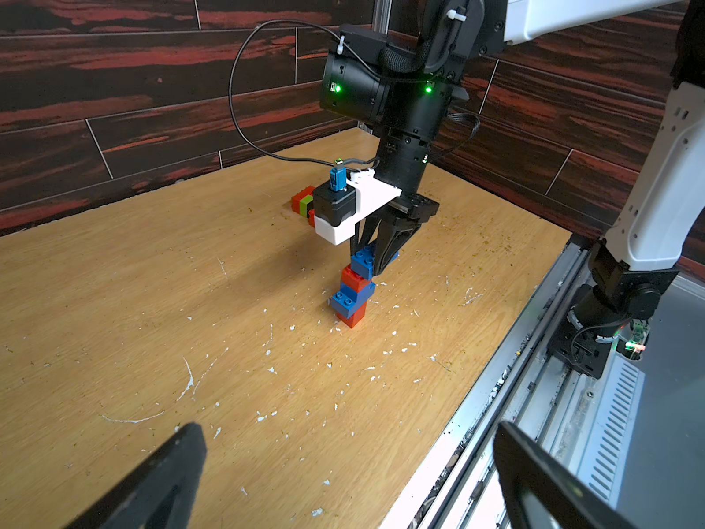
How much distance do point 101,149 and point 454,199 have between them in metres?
0.748

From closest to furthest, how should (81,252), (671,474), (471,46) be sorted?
(471,46), (671,474), (81,252)

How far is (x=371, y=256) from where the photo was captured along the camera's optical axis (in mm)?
370

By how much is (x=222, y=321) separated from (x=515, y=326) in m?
0.462

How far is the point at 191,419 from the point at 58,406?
149 millimetres

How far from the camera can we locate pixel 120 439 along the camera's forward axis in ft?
1.014

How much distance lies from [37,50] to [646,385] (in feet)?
3.237

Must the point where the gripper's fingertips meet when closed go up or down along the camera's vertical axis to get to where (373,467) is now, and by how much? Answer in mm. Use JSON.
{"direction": "down", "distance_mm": 159}

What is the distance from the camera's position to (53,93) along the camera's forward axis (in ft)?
1.465

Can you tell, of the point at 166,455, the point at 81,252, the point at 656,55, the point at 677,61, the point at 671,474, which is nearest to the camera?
the point at 166,455

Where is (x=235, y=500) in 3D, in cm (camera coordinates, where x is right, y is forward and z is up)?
(-11.7, 28.9, -22.1)

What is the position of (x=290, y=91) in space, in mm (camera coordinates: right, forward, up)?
(-160, 762, 418)

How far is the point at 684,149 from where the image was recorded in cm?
30.8

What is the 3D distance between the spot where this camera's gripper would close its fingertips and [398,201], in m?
0.252

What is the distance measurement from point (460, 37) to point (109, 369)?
501mm

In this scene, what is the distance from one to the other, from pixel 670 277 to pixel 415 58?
404 mm

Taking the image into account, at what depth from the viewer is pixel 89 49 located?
0.452 m

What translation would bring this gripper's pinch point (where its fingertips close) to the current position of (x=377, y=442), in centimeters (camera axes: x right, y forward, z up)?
(3.2, 25.0, -14.3)

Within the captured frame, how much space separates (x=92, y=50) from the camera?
17.98 inches

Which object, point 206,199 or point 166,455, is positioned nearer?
point 166,455

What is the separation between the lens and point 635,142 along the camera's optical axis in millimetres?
599

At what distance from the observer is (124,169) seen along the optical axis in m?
0.570

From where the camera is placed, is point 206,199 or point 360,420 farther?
point 206,199

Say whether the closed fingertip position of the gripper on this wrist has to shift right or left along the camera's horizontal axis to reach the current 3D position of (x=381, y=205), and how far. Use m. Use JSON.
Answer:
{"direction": "right", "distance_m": 0.032}

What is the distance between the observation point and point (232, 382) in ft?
1.206

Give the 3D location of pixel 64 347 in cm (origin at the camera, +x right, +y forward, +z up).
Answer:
(-37.3, 36.8, -10.0)
